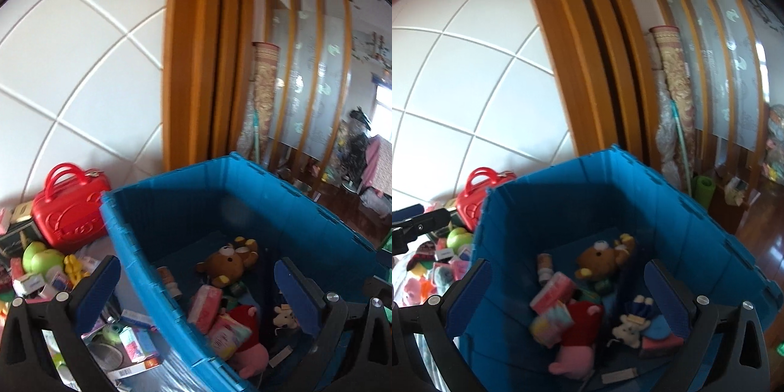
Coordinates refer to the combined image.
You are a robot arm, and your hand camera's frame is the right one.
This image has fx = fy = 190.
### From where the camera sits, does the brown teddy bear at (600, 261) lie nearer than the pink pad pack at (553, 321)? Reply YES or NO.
NO

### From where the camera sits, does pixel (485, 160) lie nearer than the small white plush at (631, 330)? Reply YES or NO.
NO

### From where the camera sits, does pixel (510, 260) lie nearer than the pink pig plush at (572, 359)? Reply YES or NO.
NO

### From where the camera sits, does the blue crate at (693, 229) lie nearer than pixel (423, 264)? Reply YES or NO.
YES

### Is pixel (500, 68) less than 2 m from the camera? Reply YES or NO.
YES

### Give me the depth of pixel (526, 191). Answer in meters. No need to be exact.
The camera is 0.54 m from pixel (526, 191).

